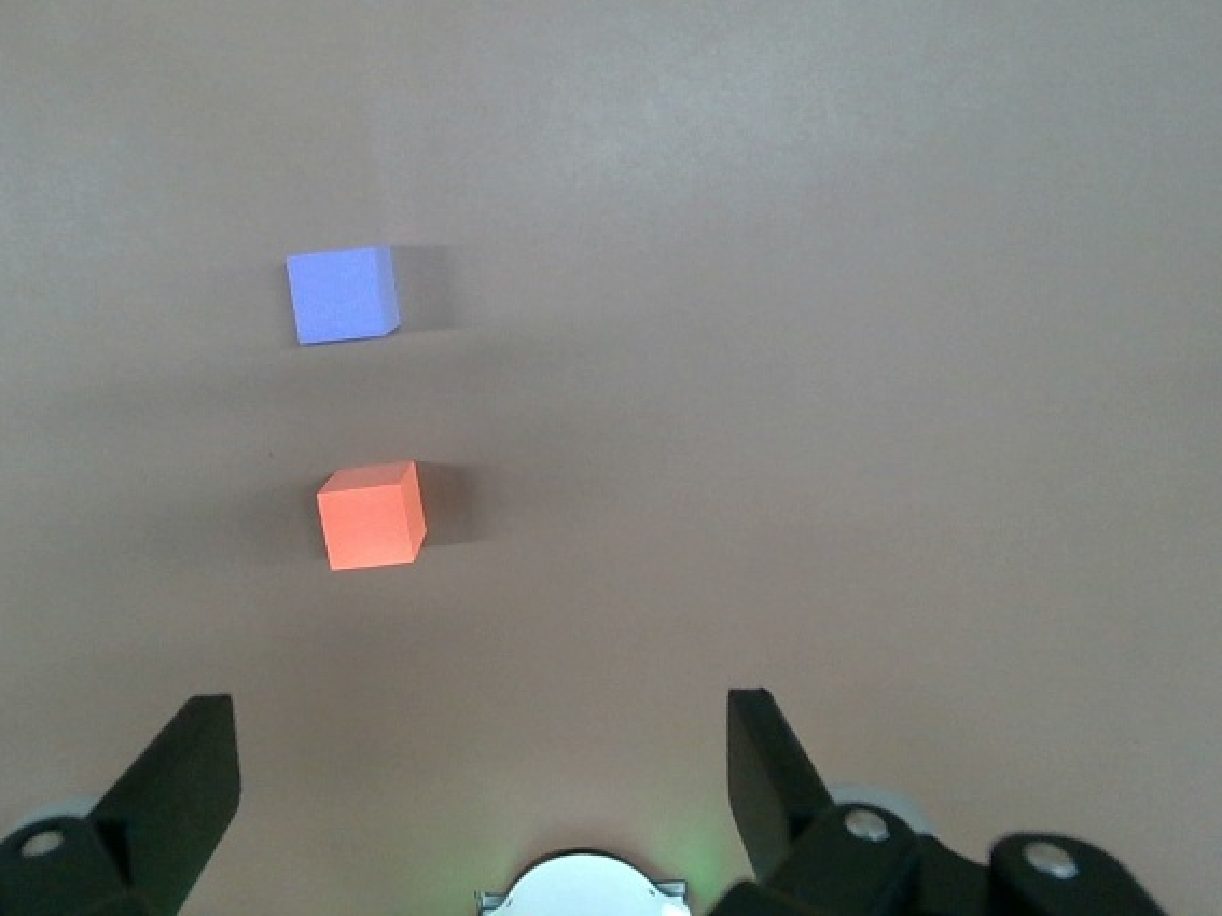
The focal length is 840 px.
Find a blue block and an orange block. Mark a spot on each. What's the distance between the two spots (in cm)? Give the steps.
Blue block: pixel (343, 289), depth: about 55.6 cm
Orange block: pixel (371, 505), depth: about 59.3 cm
Gap in the image plane: about 14.9 cm
Depth gap = 59.3 - 55.6 = 3.7 cm
Total distance = sqrt(gap in the image plane^2 + depth gap^2) = sqrt(14.9^2 + 3.7^2) = 15.4 cm
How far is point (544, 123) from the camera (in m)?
0.587
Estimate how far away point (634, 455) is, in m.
0.641
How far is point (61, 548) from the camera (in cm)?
67.0
